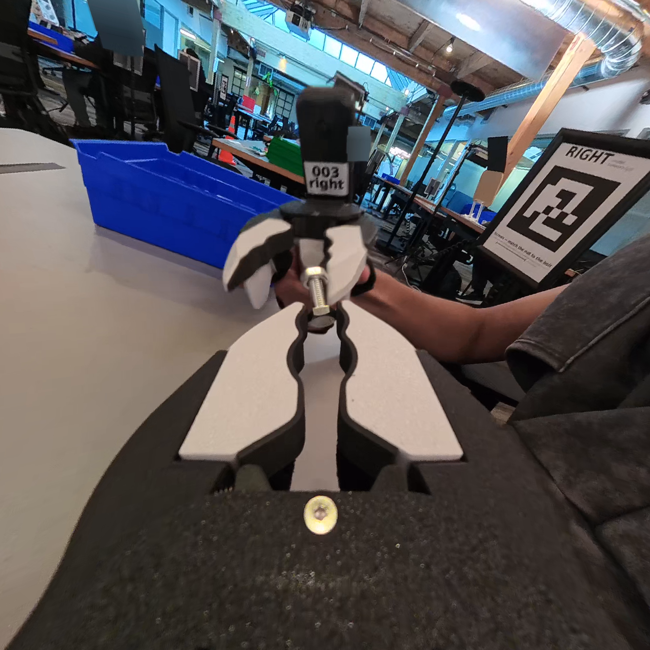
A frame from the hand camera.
dist the surface at 626,234 to the surface at 601,208: 4.187 metres
the surface at 502,318 vs the surface at 601,208 nearer camera: the surface at 502,318
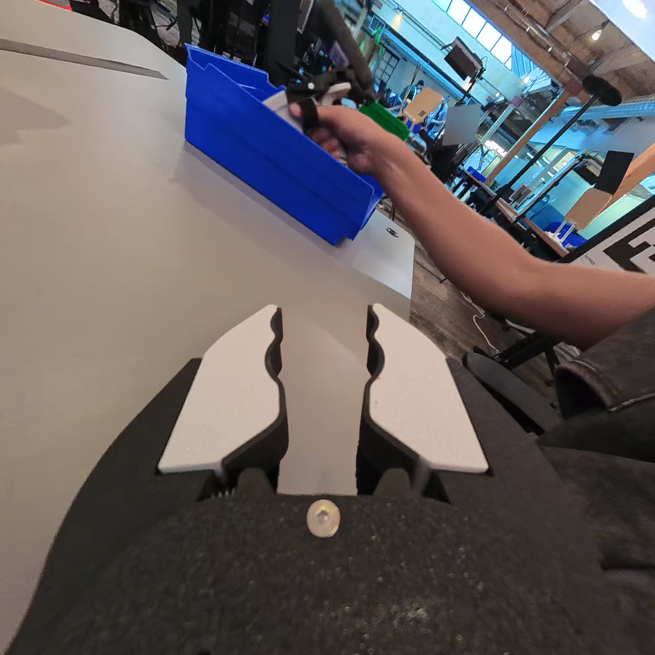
dist the surface at 319,404 to the surface at 267,354: 0.144 metres
the surface at 643,41 vs the surface at 267,354 nearer camera: the surface at 267,354
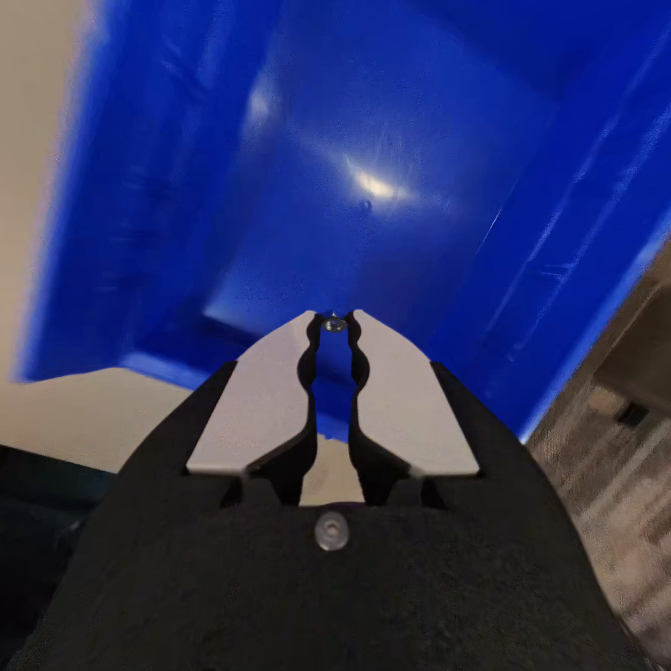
dist the surface at 225,37 to the surface at 284,35: 0.056 metres
the surface at 151,339 vs the surface at 225,37 nearer camera: the surface at 225,37
